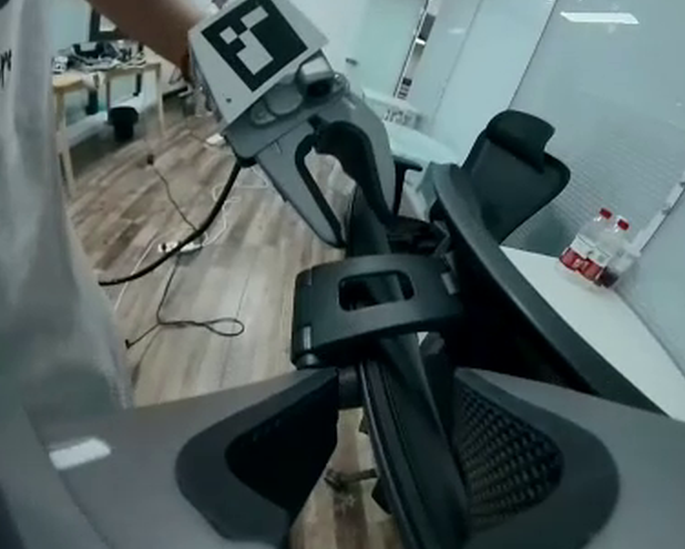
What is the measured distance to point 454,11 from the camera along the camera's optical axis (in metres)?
1.89

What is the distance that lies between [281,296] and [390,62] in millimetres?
3899

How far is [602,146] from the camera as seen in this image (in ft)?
2.25

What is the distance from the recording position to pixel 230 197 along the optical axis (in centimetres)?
192.0

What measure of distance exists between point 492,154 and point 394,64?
354.7cm

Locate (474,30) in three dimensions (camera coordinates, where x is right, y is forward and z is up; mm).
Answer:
(994, 1561, 1993)

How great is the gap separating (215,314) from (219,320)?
0.114ft

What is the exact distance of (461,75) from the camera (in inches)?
69.18

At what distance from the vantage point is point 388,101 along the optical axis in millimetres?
2634

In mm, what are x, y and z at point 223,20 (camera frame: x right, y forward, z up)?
(-90, 140, 165)

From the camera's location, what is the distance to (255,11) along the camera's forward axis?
0.14m

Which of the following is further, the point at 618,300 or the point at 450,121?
the point at 450,121

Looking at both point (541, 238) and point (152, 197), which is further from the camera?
point (152, 197)

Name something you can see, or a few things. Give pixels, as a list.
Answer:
- slotted bracket (372, 294)

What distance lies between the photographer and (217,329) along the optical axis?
1.20m

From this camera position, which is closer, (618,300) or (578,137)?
(618,300)

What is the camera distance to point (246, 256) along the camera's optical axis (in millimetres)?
1553

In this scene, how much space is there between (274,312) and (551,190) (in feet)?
4.14
